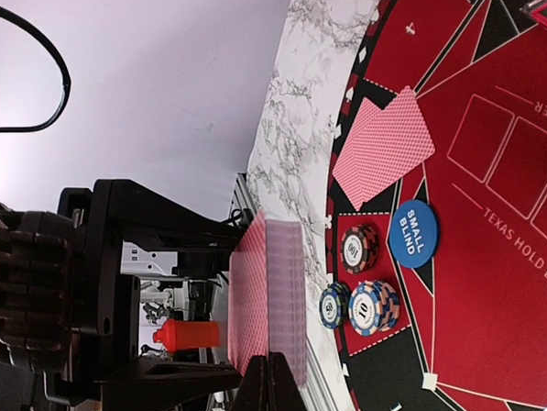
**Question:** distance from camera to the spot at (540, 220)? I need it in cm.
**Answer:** 12.3 centimeters.

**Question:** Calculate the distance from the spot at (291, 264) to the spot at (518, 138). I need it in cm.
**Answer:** Straight line: 14.2 centimeters.

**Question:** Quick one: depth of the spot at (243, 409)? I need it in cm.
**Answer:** About 6.3 centimeters from the camera.

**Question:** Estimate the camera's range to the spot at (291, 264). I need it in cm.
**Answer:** Approximately 12.6 centimeters.

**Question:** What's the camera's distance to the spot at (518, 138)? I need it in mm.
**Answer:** 136 millimeters or so.

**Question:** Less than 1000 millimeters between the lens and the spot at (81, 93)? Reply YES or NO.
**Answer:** YES

